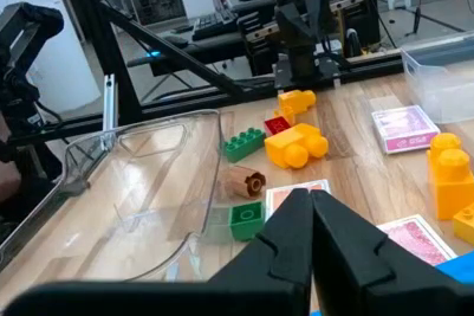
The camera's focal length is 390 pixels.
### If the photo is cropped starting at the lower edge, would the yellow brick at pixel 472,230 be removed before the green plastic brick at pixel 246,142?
yes

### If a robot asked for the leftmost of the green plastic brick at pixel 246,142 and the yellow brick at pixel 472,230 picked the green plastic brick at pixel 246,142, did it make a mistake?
no

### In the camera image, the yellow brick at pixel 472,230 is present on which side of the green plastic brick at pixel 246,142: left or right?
right

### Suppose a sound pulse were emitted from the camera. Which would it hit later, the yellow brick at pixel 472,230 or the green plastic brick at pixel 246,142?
the green plastic brick

